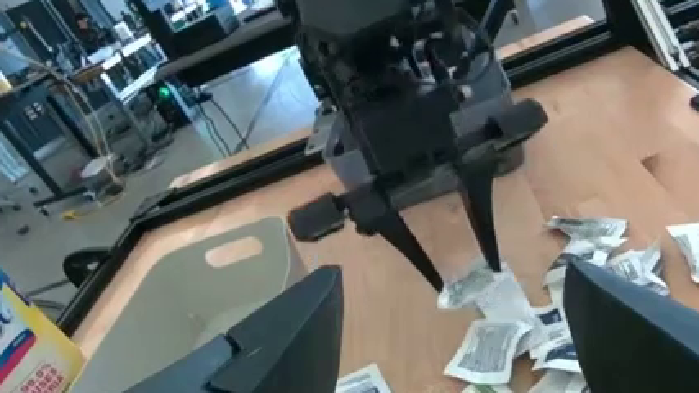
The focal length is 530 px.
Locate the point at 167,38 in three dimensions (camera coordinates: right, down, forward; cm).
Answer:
(-38.1, -33.5, 115.4)

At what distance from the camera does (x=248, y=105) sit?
3991 mm

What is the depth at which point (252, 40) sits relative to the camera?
1104mm

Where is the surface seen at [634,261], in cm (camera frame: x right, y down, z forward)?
(18.9, 4.3, 33.4)

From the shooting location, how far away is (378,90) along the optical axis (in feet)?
1.030

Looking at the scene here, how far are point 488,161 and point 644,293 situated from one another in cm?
25.3

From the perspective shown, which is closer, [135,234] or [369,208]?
[369,208]

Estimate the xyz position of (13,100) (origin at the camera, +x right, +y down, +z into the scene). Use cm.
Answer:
(-247.8, -71.3, 415.1)

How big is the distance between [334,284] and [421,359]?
0.284 metres

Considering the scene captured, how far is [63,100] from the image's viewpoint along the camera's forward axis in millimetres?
4442

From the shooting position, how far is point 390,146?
12.28 inches

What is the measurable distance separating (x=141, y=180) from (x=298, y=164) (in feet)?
11.416

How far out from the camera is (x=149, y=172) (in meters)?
4.002

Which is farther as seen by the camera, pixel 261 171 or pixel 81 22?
pixel 81 22

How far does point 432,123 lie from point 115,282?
1.778 ft

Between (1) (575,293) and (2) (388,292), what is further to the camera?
(2) (388,292)

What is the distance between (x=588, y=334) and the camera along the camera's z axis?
9.2cm

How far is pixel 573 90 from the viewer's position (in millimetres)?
583

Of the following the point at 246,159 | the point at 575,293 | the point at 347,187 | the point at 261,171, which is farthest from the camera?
the point at 246,159

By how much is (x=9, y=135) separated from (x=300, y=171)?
4367 mm

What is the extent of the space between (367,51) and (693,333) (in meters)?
0.266

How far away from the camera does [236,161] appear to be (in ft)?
2.810

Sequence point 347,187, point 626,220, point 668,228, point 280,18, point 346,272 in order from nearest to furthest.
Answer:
point 668,228, point 626,220, point 346,272, point 347,187, point 280,18
